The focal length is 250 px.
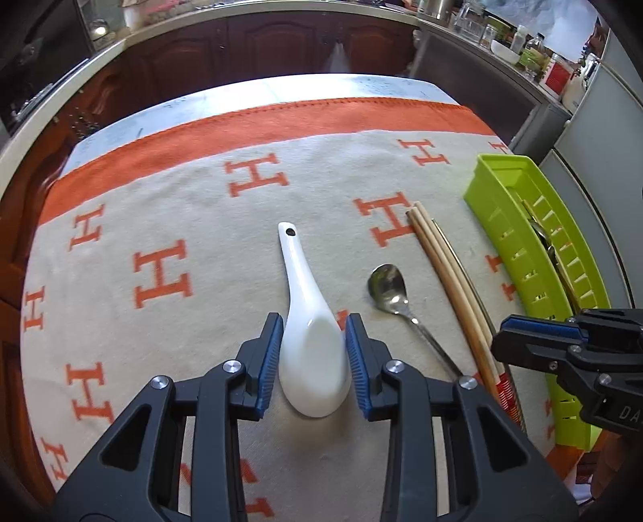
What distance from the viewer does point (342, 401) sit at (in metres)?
0.111

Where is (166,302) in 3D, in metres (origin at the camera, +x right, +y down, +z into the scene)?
(-0.096, 0.033, 0.137)

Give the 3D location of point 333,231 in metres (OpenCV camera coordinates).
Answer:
(0.013, -0.015, 0.172)

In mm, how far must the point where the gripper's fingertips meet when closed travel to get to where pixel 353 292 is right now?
33

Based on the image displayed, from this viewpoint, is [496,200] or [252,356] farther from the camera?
[496,200]

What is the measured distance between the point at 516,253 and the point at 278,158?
0.724ft

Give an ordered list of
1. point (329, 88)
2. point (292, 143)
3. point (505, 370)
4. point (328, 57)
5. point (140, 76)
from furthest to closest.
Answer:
point (328, 57), point (140, 76), point (329, 88), point (292, 143), point (505, 370)

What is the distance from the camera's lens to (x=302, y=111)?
24.6 centimetres

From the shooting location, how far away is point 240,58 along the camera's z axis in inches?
24.80

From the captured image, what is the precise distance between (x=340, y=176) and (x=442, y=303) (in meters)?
0.127

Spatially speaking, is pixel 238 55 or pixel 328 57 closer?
pixel 238 55

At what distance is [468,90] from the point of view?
1.885 ft

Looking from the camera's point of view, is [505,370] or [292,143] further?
[292,143]

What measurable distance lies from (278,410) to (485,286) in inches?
6.71

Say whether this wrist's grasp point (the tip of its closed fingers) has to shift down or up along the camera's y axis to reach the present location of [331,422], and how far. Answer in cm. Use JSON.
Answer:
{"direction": "down", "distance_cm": 5.9}

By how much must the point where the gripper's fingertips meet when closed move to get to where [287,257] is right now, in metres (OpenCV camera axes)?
(-0.016, -0.032, 0.019)

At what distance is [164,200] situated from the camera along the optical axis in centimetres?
17.5

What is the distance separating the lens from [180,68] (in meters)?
0.572

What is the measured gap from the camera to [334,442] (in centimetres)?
10.7

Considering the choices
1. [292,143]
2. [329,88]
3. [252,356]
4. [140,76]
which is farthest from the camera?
[140,76]

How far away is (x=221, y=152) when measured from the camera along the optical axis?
0.674 feet

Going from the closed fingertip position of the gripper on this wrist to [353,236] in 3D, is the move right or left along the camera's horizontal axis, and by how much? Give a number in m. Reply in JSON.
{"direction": "right", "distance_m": 0.027}

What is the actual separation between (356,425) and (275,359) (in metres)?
0.066

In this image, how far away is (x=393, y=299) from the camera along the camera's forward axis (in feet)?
0.478

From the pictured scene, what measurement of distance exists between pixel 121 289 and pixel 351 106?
0.983 feet

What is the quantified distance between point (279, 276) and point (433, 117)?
0.298 m

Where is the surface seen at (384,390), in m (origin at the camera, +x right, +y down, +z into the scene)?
(0.023, 0.046, 0.070)
